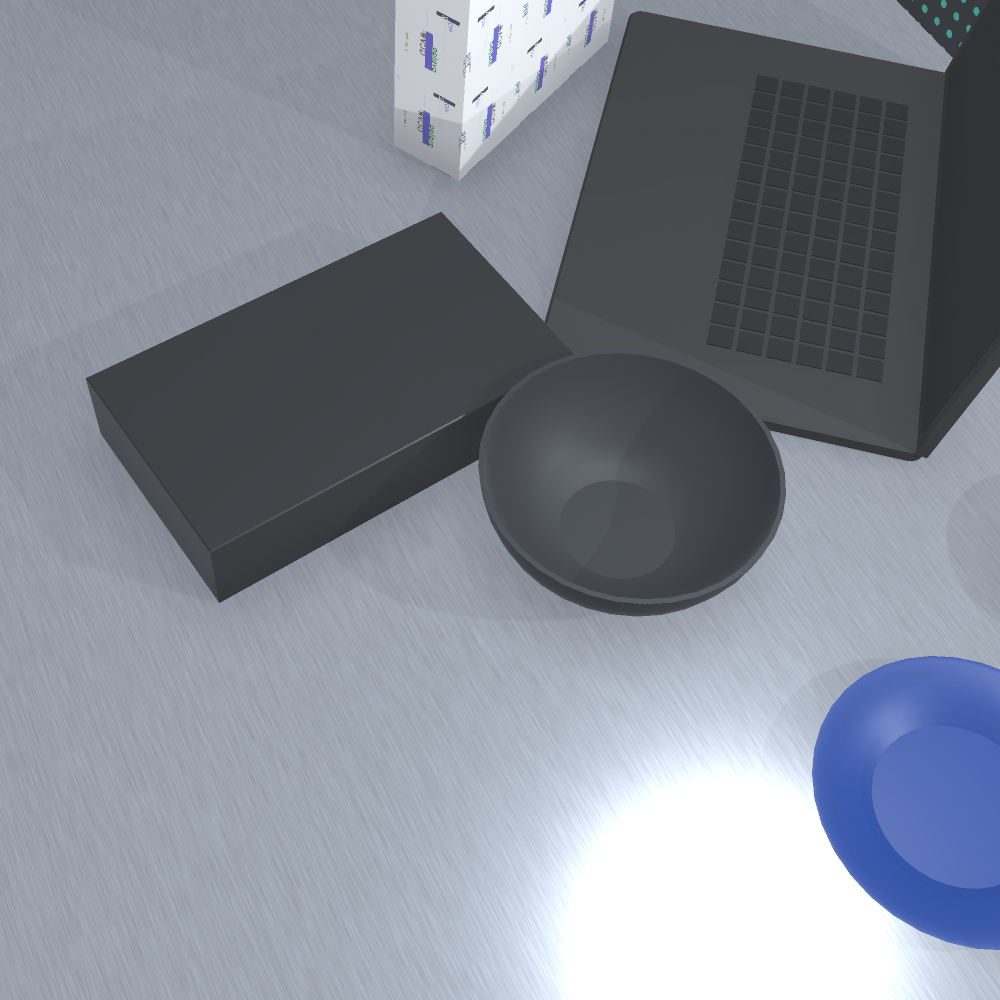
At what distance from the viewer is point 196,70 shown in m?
1.03

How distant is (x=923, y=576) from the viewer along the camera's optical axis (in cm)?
83.1

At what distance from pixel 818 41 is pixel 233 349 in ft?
1.79

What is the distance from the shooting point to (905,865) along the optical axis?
2.387ft

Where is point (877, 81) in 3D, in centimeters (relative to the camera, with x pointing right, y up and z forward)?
(27.6, 30.6, 105.3)

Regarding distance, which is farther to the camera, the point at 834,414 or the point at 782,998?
the point at 834,414

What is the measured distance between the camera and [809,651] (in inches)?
31.44

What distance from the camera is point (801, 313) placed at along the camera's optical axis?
36.28 inches

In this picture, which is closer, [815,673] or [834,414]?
[815,673]

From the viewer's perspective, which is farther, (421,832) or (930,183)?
(930,183)

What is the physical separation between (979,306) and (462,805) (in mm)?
409

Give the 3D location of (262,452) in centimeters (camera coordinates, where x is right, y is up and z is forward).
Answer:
(-12.9, 2.6, 78.1)

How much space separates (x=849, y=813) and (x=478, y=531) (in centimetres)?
25.5

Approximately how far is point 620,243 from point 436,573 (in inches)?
10.81

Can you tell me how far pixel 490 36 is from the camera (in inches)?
35.74

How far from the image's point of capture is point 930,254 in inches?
37.75

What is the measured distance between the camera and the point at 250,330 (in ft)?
2.72

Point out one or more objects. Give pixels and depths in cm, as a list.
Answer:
- laptop [797, 228]: 96.2 cm
